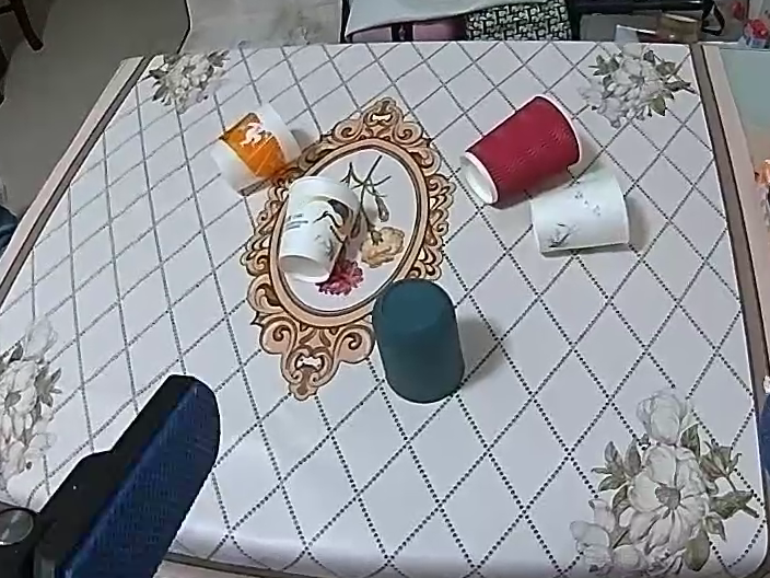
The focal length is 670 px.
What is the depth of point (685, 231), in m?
0.74
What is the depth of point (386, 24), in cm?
139.3
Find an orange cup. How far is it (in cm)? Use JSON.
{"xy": [257, 145], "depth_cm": 77.2}
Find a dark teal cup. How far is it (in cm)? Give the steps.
Position in the image: (418, 339)
Edges: (378, 349), (458, 333)
Size in the image = sqrt((458 - 378)^2 + (349 - 333)^2) = 82 px
Actual size ≈ 7.1 cm
Distance = focal length * actual size / size in the image = 670 * 7.1 / 82 = 58.0 cm
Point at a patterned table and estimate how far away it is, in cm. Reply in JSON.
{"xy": [492, 487], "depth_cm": 55.0}
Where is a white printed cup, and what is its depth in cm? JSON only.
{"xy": [322, 224], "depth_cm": 70.5}
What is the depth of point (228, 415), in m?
0.60
